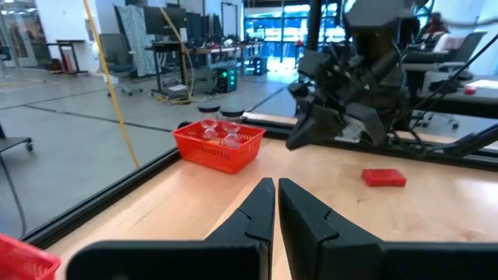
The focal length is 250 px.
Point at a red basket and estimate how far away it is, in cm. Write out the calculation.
Position in the image: (227, 159)
Edge pixels: (174, 137), (257, 153)
Apparent size = sqrt((257 - 174)^2 + (153 - 137)^2) = 85 px
Actual size ≈ 16.1 cm
Depth = focal length * actual size / apparent size = 250 * 16.1 / 85 = 47.4 cm
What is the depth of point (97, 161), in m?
2.266
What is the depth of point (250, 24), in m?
4.844
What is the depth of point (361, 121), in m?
0.291
